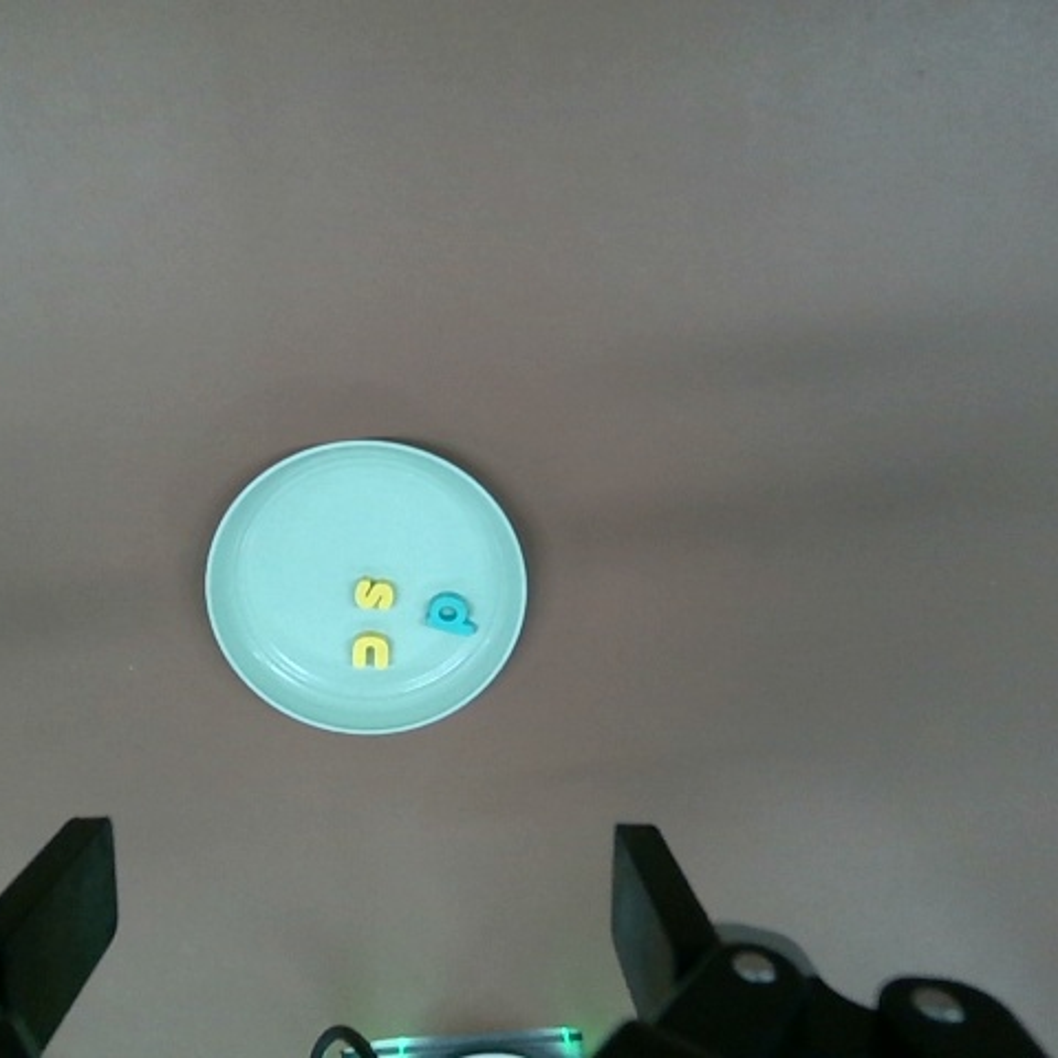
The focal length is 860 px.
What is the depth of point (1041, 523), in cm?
53.8
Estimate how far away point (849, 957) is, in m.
0.661
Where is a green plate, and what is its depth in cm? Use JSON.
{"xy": [292, 549], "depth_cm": 53.8}
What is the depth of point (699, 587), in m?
0.553
